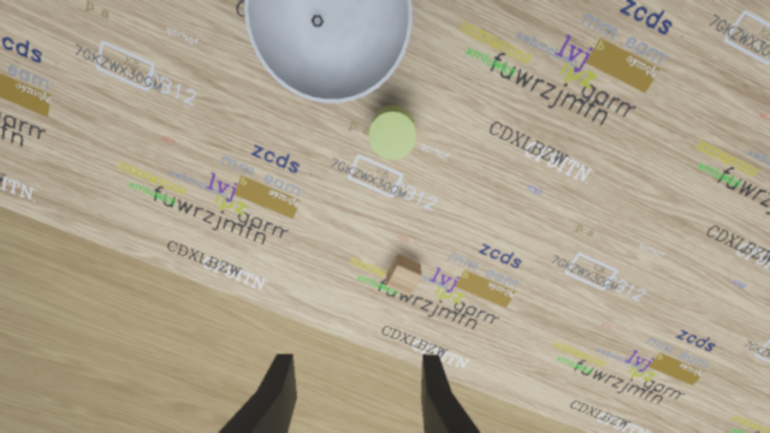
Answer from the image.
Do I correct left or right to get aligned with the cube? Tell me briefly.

From what I can see, right.

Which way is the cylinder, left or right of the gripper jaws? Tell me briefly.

Should be right.

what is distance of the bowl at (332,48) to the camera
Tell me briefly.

It's roughly 391 millimeters from the lens.

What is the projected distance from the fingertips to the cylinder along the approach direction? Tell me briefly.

Approximately 259 millimeters.

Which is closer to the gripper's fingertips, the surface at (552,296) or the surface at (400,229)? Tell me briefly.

Looks like the surface at (400,229).

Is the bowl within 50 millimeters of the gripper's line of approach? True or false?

False.

